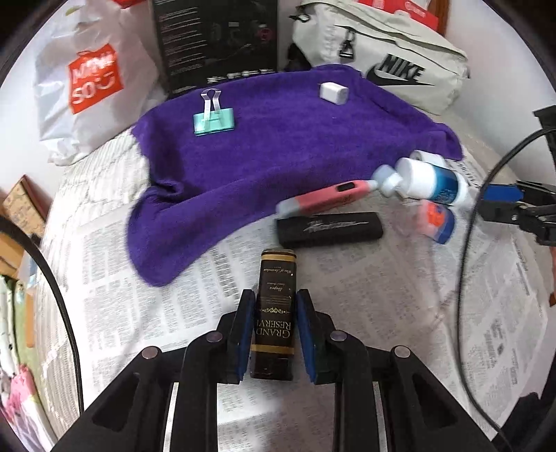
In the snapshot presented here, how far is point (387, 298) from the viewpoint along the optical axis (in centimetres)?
12.4

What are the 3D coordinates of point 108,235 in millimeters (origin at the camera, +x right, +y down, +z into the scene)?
(-151, -5, 150)

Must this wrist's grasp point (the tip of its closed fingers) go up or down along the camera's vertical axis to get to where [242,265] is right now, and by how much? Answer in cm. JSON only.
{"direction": "up", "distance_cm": 1.9}

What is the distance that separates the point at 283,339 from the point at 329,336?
0.03 meters

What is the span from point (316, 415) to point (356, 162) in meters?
0.17

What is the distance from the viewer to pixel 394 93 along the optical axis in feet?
0.93

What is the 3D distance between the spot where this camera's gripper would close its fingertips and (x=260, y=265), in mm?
23

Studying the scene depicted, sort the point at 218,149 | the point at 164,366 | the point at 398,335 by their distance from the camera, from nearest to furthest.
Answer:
1. the point at 164,366
2. the point at 398,335
3. the point at 218,149

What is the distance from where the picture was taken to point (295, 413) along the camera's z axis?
3.52 inches

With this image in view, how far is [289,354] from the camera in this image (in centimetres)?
10.0

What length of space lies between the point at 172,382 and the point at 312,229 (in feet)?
0.39

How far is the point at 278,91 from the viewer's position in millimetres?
255

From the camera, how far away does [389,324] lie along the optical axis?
4.52 inches

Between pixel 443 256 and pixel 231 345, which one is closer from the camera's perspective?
pixel 231 345

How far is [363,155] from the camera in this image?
14.8 cm

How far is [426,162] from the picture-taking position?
15.0cm

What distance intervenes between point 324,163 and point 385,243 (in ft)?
0.25

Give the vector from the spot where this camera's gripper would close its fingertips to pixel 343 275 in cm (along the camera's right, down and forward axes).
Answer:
(4.6, -1.2, 0.5)

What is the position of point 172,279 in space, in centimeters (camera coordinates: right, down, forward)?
(-7.1, 2.6, 13.3)

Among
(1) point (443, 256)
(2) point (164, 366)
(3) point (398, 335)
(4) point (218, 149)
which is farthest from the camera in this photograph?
(4) point (218, 149)

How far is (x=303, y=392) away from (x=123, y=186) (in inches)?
9.74

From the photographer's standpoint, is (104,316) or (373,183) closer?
(104,316)

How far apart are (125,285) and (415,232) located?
23.5 centimetres

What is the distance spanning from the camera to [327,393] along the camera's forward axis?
3.76 inches

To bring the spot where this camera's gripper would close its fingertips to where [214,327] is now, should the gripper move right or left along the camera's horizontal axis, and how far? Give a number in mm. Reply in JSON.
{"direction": "left", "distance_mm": 36}

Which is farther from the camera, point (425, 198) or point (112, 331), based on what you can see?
point (425, 198)

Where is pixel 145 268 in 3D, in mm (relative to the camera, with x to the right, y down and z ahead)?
(-86, 18, 122)
